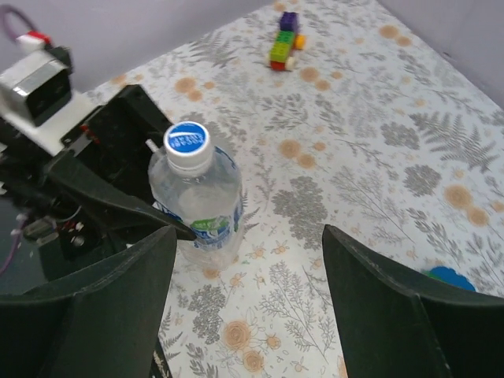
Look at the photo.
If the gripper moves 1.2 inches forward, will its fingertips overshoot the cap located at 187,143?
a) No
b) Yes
a) No
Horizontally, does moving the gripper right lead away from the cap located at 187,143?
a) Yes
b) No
a) Yes
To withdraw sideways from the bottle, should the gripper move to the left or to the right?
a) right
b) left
a) right
